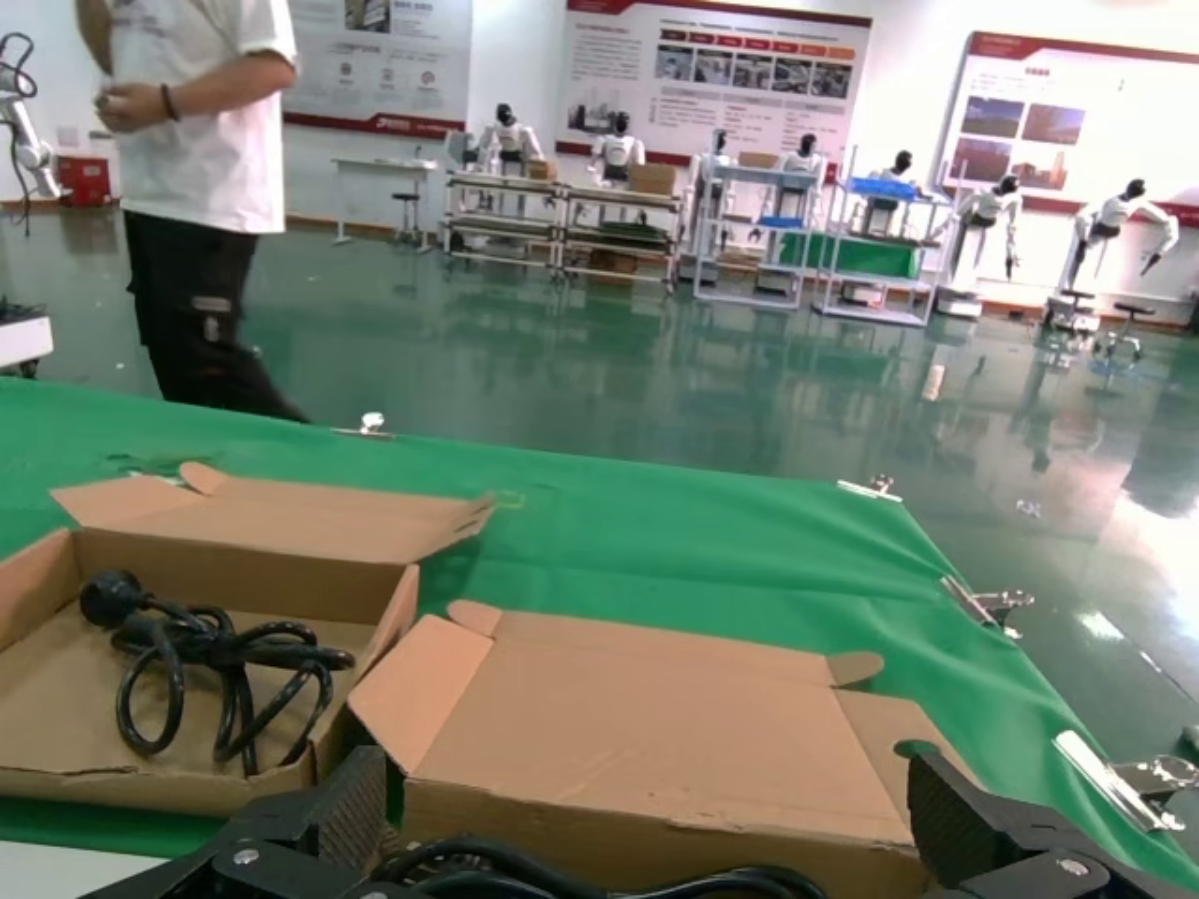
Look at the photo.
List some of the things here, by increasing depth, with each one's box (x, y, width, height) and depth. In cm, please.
open cardboard box: [350, 601, 615, 298], 37.1 cm
black power cable: [81, 571, 275, 206], 41.9 cm
metal binder clip: [1055, 730, 144, 102], 44.1 cm
open cardboard box: [0, 463, 493, 352], 50.5 cm
metal binder clip: [942, 575, 94, 64], 62.5 cm
humanoid robot: [1060, 178, 118, 112], 571.6 cm
wall poster: [942, 32, 257, 193], 591.4 cm
black stool: [1094, 302, 62, 59], 605.8 cm
humanoid robot: [688, 129, 45, 126], 611.2 cm
white metal rack: [693, 165, 126, 146], 616.7 cm
wall poster: [558, 0, 313, 165], 627.3 cm
wall poster: [285, 0, 187, 139], 633.2 cm
white metal rack: [558, 185, 126, 109], 637.6 cm
white table: [332, 157, 106, 88], 650.3 cm
white metal rack: [442, 172, 122, 100], 659.8 cm

